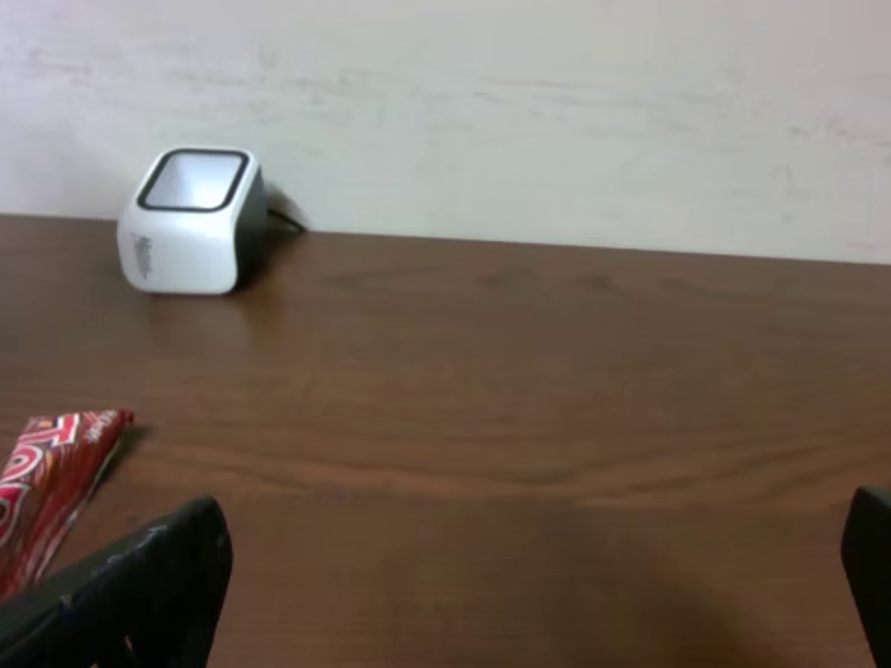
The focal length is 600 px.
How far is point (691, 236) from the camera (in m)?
0.602
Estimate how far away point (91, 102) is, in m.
0.539
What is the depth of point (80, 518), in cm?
28.5
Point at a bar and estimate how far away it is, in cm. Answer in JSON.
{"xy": [23, 501], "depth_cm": 25.6}
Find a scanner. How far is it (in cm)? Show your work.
Position in the image: (190, 221)
Endpoints: (119, 220), (270, 220)
Size in pixels = 270 - 119 = 151 px
Physical size ≈ 12.0 cm
Depth = focal length * physical size / size in pixels = 600 * 12.0 / 151 = 47.7 cm
